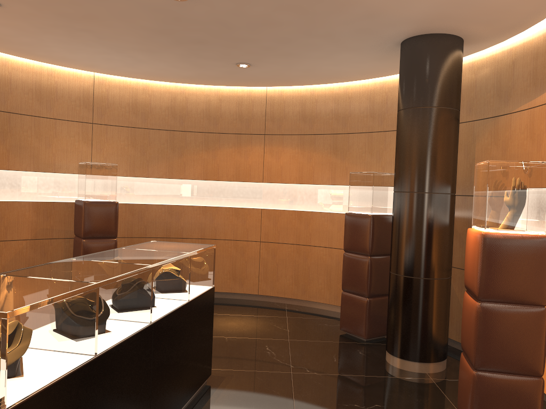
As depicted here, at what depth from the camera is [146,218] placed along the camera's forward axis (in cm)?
724

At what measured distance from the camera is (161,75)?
6738 millimetres

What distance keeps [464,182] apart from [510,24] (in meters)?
1.76

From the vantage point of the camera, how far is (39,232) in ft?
21.2

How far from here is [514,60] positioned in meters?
4.69

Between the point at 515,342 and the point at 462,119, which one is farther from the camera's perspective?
the point at 462,119

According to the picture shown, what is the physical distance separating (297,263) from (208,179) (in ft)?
6.23

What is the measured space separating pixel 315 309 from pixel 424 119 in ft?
11.5

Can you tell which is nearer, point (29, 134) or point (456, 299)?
point (456, 299)

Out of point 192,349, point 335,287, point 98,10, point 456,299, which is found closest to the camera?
point 192,349

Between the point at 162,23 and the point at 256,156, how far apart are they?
304 cm

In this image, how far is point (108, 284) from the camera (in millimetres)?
2459

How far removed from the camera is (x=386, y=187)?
18.5 feet

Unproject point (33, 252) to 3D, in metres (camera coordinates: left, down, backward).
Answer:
(3.26, 0.66, -6.42)

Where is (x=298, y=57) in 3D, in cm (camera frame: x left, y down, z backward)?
(-30, -173, -557)

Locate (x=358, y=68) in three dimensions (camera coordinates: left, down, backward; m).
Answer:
(-1.07, -1.71, -5.95)

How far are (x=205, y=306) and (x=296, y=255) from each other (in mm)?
3330

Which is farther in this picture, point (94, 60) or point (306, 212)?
point (306, 212)

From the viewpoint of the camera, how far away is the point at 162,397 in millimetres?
3190

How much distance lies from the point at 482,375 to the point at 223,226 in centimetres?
476

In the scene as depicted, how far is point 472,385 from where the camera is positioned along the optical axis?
10.9 feet

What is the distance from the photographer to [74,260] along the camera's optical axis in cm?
302

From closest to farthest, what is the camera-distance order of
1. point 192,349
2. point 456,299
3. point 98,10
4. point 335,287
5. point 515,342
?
point 515,342, point 192,349, point 98,10, point 456,299, point 335,287
